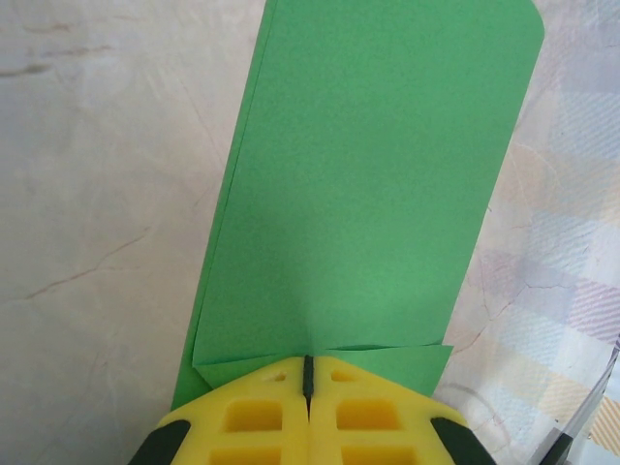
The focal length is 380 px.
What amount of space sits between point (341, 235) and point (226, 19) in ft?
0.163

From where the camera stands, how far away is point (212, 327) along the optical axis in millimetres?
73

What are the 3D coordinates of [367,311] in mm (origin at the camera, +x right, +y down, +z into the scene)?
(17, 21, 103)

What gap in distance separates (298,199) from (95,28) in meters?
0.044

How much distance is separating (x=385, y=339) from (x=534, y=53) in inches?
4.10

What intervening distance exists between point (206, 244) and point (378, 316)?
5.9 centimetres

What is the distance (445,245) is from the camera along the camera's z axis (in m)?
0.119

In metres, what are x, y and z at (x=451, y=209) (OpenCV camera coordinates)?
(0.045, -0.007, 0.116)

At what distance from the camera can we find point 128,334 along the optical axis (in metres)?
0.062

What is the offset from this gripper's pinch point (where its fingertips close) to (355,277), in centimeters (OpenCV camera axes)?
(1.2, -2.4, 0.3)

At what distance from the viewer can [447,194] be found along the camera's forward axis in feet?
0.367

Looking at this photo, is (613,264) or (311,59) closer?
(311,59)

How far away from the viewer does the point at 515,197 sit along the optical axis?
0.488 ft

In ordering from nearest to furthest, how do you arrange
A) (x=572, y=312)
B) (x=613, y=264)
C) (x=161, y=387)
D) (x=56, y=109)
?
1. (x=56, y=109)
2. (x=161, y=387)
3. (x=572, y=312)
4. (x=613, y=264)

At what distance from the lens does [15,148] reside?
0.151 ft

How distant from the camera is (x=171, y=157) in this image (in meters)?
0.059

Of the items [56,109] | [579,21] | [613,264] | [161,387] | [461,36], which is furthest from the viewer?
[613,264]

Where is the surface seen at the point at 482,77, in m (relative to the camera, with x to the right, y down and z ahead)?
(0.051, -0.044, 0.107)

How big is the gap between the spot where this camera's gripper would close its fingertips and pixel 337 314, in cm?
1.7

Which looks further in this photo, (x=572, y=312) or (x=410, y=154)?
(x=572, y=312)

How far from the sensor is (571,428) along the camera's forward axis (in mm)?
453

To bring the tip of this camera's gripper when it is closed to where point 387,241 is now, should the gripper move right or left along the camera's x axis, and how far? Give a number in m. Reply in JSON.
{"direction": "right", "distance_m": 0.021}

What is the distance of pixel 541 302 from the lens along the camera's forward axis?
0.705 ft

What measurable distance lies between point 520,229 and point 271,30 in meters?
0.143

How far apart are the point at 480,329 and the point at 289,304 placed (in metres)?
0.117

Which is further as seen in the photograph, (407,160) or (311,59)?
(407,160)

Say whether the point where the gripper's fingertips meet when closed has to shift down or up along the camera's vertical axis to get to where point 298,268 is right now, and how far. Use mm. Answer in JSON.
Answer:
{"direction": "up", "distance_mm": 28}
